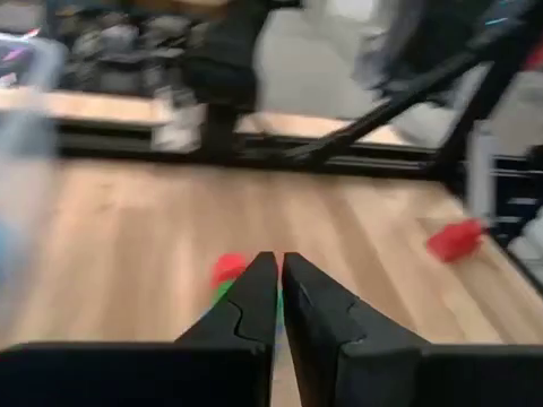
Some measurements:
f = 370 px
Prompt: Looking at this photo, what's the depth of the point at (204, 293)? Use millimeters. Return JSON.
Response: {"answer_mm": 344}

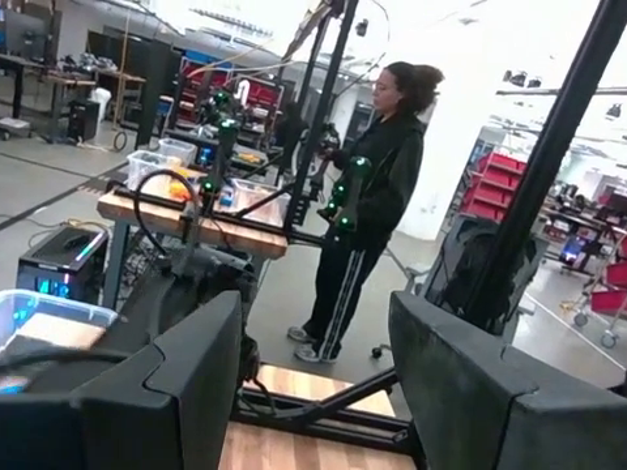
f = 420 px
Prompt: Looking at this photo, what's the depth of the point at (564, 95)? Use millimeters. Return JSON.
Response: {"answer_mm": 614}

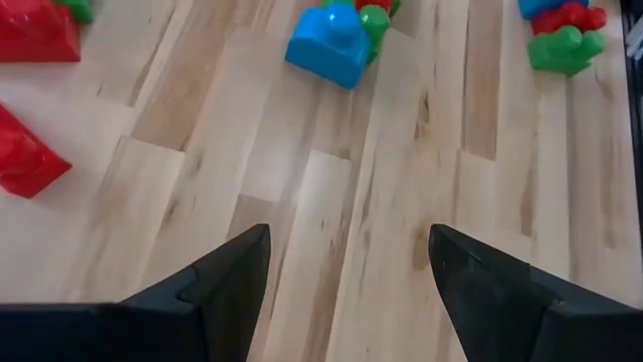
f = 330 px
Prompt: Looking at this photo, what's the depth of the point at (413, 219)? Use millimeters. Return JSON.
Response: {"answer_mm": 271}

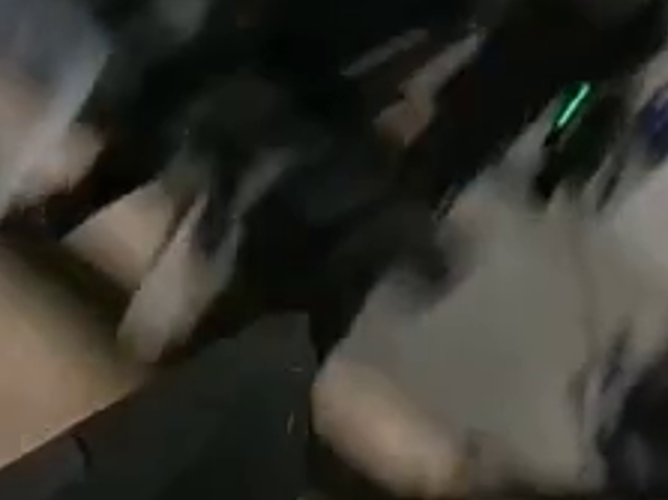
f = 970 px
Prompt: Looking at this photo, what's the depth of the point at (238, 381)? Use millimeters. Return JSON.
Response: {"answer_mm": 88}

